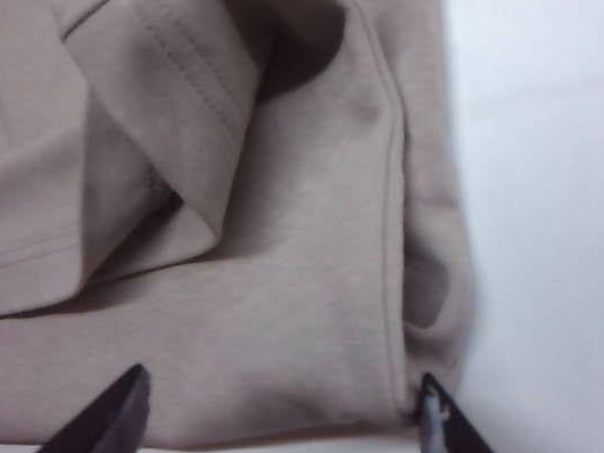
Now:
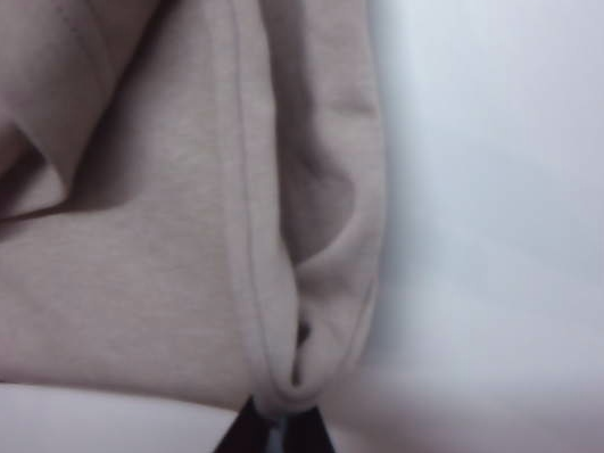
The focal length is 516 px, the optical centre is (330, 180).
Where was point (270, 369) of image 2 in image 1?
moved
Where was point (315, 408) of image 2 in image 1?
on the gripper
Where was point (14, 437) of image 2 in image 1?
out of view
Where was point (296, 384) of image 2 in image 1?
on the gripper
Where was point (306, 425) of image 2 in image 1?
on the gripper
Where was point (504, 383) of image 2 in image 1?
out of view
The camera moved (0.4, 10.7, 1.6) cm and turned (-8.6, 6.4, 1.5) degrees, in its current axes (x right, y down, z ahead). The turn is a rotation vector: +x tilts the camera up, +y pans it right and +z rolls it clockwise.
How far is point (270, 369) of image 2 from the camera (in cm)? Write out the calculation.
Match in image 1: it moved, so can't triangulate
Depth ≈ 9.9 cm
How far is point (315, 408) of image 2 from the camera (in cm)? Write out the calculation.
Match in image 1: it moves with the camera, so can't triangulate
Depth ≈ 8.6 cm
